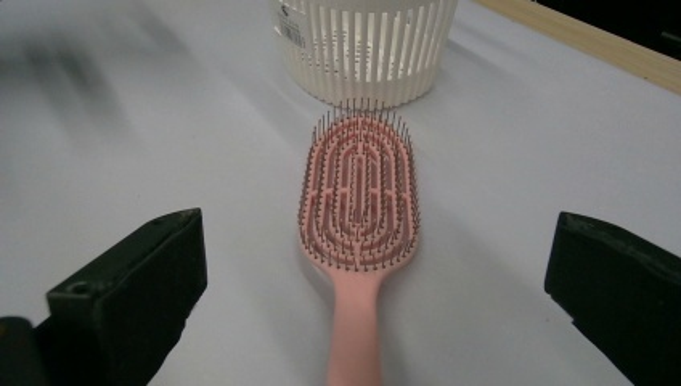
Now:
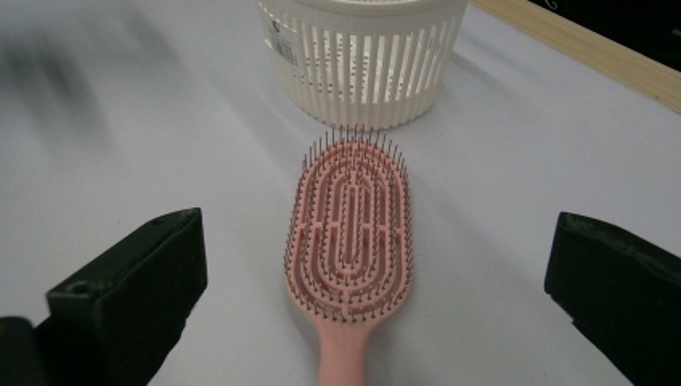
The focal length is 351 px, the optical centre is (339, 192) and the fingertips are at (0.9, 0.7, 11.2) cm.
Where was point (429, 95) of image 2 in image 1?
[429, 76]
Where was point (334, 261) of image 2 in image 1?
[345, 221]
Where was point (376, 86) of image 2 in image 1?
[378, 68]
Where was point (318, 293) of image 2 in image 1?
[331, 248]
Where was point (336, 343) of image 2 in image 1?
[350, 290]
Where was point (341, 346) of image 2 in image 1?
[354, 293]
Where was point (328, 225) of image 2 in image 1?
[338, 191]
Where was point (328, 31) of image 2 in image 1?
[335, 10]
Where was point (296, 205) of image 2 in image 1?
[306, 175]
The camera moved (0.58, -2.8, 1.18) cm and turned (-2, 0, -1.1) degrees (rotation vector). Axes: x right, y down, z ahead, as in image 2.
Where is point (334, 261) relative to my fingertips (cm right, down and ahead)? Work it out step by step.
Same point in image 1: (345, 221)
Lens distortion: small
With the camera's turn undone = (345, 221) rotated by (2, 0, 1.1) degrees = (345, 209)
Disparity in y = 209 − 261 = -52 px
Pixels from centre = 209 − 192 = 17 px
Depth = (focal length × move down − pixels from centre × move ahead) / disparity = (351 × (-2.8) − 17 × 1.18) / (-52) = (-982.8 − 20.06) / (-52) = -1002.86 / (-52) = 19.3 cm
Right of the camera = (x − centre x) × depth / focal length = (334 − 339) × 19.3 / 351 = -0.3 cm
Down from the camera = (y − centre y) × depth / focal length = (261 − 192) × 19.3 / 351 = 3.8 cm
From the fingertips = (right, down, depth) − fingertips = (-0.3, 3.8, 19.3) − (0.9, 0.7, 11.2) = (-1.2, 3.1, 8.1) cm
Would the fingertips close on that exact spot? no
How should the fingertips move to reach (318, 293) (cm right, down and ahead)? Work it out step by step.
Same point in image 1: (331, 248)
Lens distortion: small
With the camera's turn undone = (331, 248) rotated by (2, 0, 1.1) degrees = (330, 235)
Disparity in y = 235 − 293 = -58 px
Pixels from centre = 235 − 192 = 43 px
Depth = (focal length × move down − pixels from centre × move ahead) / disparity = (351 × (-2.8) − 43 × 1.18) / (-58) = (-982.8 − 50.74) / (-58) = -1033.54 / (-58) = 17.8 cm
Right of the camera = (x − centre x) × depth / focal length = (318 − 339) × 17.8 / 351 = -1.1 cm
Down from the camera = (y − centre y) × depth / focal length = (293 − 192) × 17.8 / 351 = 5.1 cm
From the fingertips = (right, down, depth) − fingertips = (-1.1, 5.1, 17.8) − (0.9, 0.7, 11.2) = (-2.0, 4.4, 6.6) cm
Would the fingertips close on that exact spot? no
